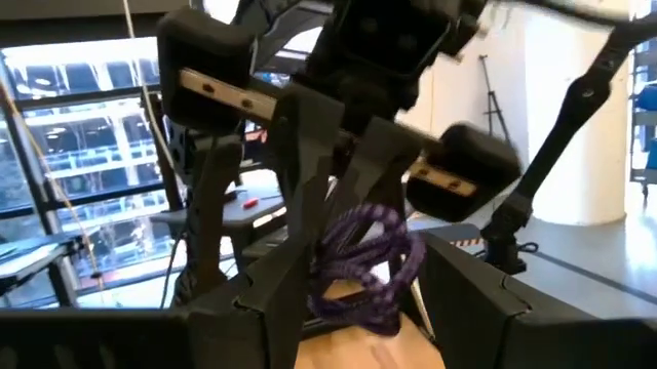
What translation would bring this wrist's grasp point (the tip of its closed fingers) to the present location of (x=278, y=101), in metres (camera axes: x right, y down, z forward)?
(-0.035, -0.060, 0.047)

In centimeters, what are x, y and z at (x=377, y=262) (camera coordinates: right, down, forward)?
(1.3, 2.2, 9.8)

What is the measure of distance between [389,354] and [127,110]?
315.4cm

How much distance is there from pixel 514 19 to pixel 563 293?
2.609 meters

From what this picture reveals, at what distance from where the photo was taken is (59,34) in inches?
102.03

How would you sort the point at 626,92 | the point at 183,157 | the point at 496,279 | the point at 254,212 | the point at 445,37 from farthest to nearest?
the point at 626,92, the point at 254,212, the point at 183,157, the point at 445,37, the point at 496,279

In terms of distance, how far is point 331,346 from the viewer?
560 mm

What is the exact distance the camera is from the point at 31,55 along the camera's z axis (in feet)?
8.546

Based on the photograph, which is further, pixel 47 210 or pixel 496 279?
pixel 47 210

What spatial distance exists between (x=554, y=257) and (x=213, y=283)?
256.0cm

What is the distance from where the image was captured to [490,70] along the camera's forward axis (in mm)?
3447

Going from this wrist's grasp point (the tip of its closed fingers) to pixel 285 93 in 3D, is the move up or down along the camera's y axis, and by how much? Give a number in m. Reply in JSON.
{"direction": "up", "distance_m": 0.063}

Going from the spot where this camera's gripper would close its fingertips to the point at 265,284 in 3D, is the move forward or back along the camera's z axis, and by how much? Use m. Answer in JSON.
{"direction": "back", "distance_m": 0.041}

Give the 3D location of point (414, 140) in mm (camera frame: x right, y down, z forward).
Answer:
(40, -23, 161)

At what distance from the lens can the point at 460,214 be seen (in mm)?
201

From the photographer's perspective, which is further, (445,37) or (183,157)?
(183,157)

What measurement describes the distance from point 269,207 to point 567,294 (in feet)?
6.241

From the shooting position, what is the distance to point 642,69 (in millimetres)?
2772

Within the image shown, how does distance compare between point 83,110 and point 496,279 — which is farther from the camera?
point 83,110

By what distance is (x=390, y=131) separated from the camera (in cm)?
16.0

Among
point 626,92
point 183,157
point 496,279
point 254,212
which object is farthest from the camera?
point 626,92

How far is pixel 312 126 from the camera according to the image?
0.503 feet

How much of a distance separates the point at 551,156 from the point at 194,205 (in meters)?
0.624

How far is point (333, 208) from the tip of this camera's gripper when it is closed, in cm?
3.7

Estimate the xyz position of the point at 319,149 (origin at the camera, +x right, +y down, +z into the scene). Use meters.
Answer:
(-0.005, -0.018, 0.153)

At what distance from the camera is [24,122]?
104.74 inches

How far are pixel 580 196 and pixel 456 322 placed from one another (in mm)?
3316
